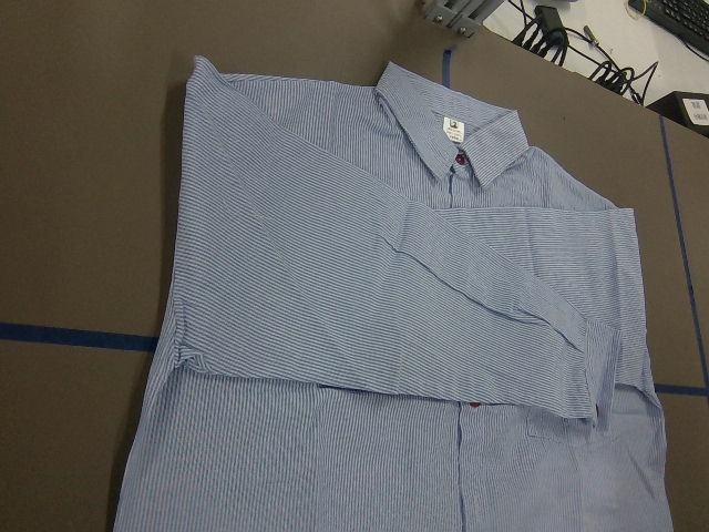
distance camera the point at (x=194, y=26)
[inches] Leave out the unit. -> 16.6
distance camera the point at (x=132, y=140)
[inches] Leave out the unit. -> 14.6
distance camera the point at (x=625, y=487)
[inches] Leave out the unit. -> 20.4
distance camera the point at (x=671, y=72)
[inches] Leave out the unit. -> 41.2
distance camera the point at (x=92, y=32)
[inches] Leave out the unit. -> 14.8
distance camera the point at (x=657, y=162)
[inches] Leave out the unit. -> 28.4
